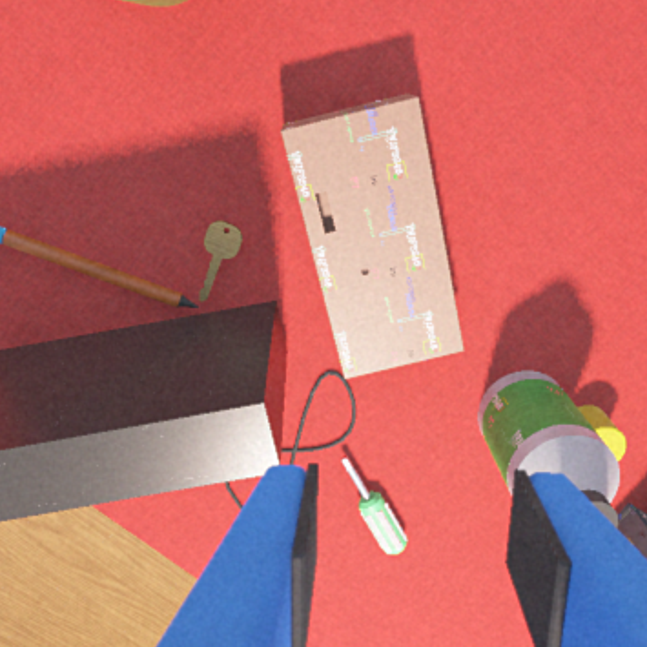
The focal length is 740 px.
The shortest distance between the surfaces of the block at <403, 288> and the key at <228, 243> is 4.4 cm.
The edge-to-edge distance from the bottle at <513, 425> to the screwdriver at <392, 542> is 8.8 cm.
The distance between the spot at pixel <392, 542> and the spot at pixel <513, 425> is 14.6 cm.
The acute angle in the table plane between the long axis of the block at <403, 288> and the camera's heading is 10 degrees.
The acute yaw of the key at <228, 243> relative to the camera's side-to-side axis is 67 degrees.
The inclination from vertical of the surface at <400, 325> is 90 degrees.
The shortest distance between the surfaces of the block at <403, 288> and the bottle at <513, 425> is 5.6 cm.
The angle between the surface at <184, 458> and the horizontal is 0 degrees.
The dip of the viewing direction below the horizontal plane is 72 degrees.
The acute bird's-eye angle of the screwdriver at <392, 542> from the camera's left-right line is 62 degrees.
